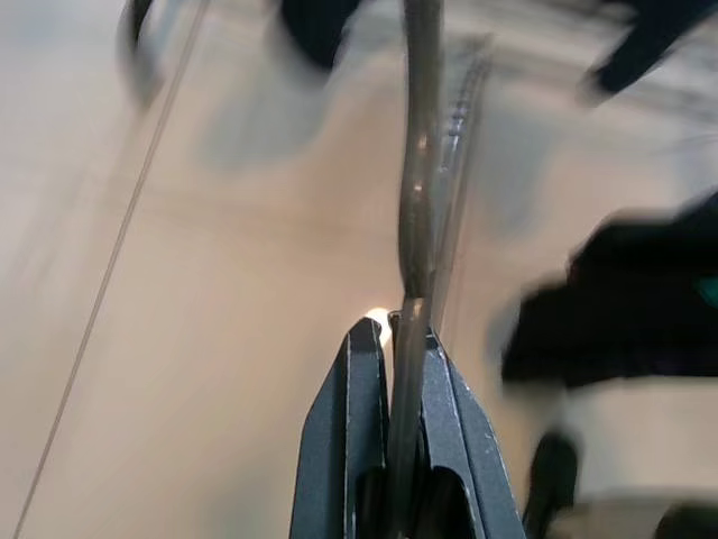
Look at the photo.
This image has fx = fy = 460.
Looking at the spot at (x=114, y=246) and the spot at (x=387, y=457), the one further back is the spot at (x=114, y=246).
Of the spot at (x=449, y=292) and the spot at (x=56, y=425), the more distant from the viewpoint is the spot at (x=449, y=292).
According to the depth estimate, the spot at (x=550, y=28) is 88 cm from the camera.
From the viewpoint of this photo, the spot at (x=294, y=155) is 78 cm away.
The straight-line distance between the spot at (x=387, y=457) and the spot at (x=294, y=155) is 75 cm.
